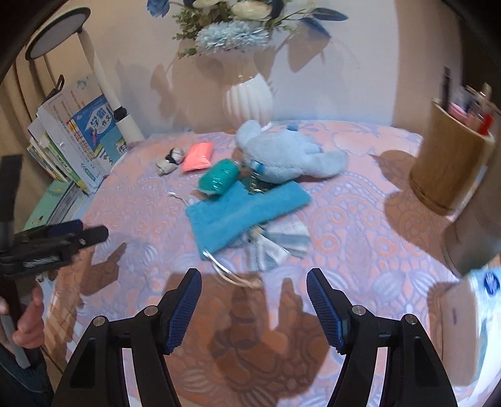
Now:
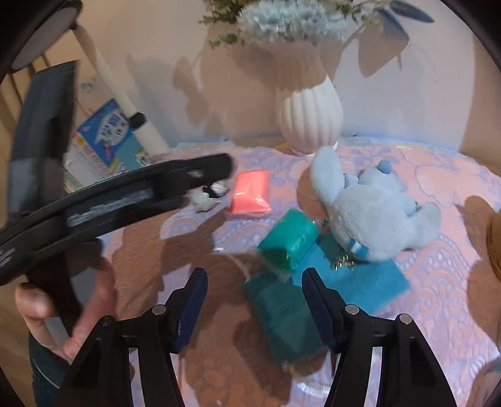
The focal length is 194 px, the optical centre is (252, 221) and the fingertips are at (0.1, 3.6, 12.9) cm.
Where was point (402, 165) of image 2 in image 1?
[321, 132]
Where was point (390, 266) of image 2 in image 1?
[292, 185]
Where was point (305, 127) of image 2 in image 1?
[240, 110]
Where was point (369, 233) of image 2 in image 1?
[262, 154]
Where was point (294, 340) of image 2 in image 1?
[215, 237]
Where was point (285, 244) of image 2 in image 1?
[213, 175]
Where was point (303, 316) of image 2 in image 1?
[223, 222]
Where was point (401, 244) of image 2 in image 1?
[294, 164]
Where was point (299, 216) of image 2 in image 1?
[225, 160]
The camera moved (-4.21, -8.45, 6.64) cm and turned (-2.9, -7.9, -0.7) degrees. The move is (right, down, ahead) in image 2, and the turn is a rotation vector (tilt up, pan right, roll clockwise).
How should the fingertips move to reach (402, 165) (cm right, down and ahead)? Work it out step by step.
Match in image 1: (321, 132)
Lens distortion: large, but it has little effect on this depth
Without the rotation = (321, 132) rotated by (2.9, 7.9, 0.7) degrees = (357, 115)
Parallax in y = 115 - 165 = -50 px
Pixels from centre = 115 - 221 = -106 px
Depth = (focal length * move down - pixels from centre * move ahead) / parallax = (194 * (-8.45) - (-106) * 6.64) / (-50) = (-1639.3 - (-703.84)) / (-50) = -935.46 / (-50) = 18.7 cm
Right of the camera: about 19.4 cm
Down from the camera: about -7.3 cm
From the fingertips = (right, down, depth) - fingertips = (19.4, -7.3, 18.7) - (0.1, 3.6, 12.9) = (19.3, -10.9, 5.8) cm
Between the fingers? no
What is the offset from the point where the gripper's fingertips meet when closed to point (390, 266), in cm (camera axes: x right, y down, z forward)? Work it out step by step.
Match in image 1: (292, 185)
Lens distortion: too large to triangulate
Depth: about 12.7 cm
Right of the camera: about 11.5 cm
Down from the camera: about 3.7 cm
From the fingertips = (right, down, depth) - fingertips = (11.5, 3.7, 12.7) - (0.1, 3.6, 12.9) = (11.4, 0.1, -0.2) cm
Between the fingers? no
